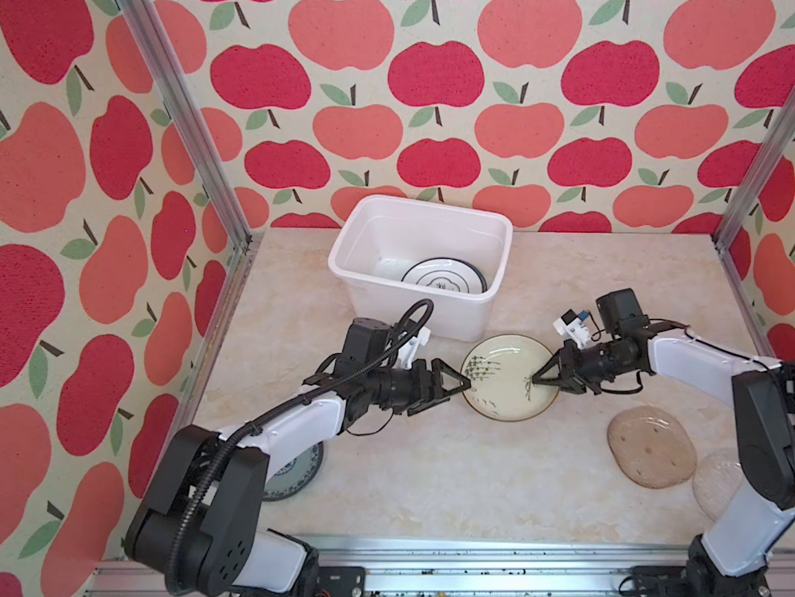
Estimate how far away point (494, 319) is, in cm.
108.3
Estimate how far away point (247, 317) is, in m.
1.100
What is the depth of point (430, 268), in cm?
111.0
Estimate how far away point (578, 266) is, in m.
1.177
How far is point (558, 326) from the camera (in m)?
0.913
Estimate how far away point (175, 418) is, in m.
0.989
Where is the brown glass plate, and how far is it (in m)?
(650, 445), 0.908 m
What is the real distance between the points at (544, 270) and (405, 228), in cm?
33.9
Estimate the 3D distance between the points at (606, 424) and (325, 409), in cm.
54.2
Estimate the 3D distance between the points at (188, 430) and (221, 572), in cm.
13.0
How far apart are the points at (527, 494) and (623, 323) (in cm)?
33.8
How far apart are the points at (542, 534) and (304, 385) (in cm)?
46.5
